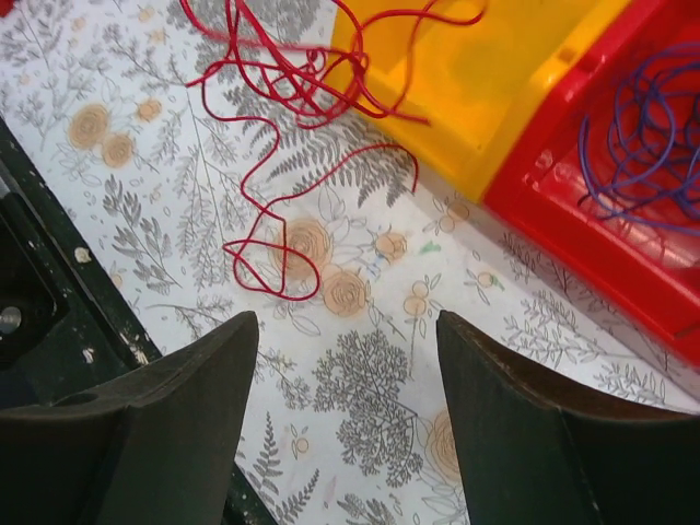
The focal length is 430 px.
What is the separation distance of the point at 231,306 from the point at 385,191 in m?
0.121

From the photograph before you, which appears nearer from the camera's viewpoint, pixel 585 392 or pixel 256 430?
pixel 585 392

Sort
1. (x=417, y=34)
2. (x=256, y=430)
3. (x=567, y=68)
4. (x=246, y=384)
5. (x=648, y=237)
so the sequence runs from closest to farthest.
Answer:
1. (x=246, y=384)
2. (x=567, y=68)
3. (x=648, y=237)
4. (x=256, y=430)
5. (x=417, y=34)

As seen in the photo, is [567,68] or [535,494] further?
[567,68]

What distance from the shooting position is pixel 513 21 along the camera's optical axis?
0.879 ft

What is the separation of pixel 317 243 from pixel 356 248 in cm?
2.5

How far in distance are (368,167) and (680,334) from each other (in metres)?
0.183

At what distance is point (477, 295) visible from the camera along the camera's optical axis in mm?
239

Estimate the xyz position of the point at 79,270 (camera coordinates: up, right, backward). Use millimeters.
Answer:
(-3, -204, -320)

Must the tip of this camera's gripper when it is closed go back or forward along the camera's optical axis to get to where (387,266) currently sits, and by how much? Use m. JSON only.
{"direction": "forward", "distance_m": 0.106}

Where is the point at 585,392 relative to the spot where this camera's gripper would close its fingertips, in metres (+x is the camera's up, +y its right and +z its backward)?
(-0.004, 0.046, 0.069)

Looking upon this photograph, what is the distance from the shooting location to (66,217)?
0.330 m

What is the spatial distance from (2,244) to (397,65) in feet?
1.066

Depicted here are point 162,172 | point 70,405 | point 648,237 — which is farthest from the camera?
point 162,172

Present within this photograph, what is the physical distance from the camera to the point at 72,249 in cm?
32.5

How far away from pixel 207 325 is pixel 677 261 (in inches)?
10.43

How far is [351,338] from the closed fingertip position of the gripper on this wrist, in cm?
10.4

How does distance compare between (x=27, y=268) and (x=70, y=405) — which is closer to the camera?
(x=70, y=405)

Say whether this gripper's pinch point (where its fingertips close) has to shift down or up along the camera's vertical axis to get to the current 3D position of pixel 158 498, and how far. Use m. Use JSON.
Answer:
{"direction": "down", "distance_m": 0.022}

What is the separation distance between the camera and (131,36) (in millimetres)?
350

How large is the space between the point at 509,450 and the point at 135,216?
0.301 metres

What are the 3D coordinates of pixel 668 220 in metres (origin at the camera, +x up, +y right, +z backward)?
(0.024, 0.163, -0.217)

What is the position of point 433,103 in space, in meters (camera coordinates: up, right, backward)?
(0.103, 0.052, -0.268)

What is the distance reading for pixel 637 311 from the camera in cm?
18.9

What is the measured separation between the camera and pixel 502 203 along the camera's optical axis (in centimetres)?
21.1

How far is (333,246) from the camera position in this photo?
26.6 cm

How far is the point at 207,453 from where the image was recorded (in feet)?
0.325
